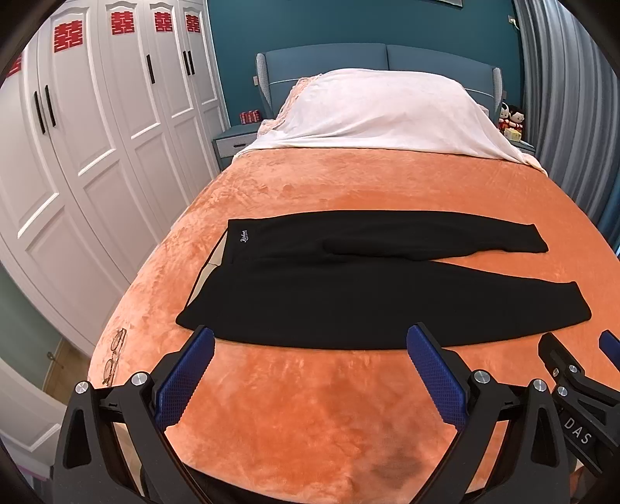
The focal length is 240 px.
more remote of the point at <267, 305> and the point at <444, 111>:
The point at <444, 111>
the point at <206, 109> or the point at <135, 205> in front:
The point at <135, 205>
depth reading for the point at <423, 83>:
854 mm
